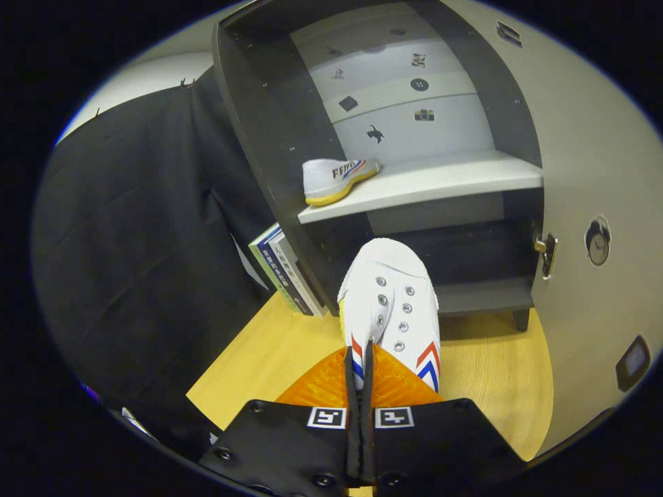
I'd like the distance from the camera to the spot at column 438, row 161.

35.1 cm

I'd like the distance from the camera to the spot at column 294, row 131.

33.9 cm

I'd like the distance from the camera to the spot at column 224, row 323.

89.7 cm

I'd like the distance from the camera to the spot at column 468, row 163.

28.9 cm

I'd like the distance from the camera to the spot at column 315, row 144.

38.9 cm

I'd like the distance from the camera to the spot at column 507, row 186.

19.0 cm

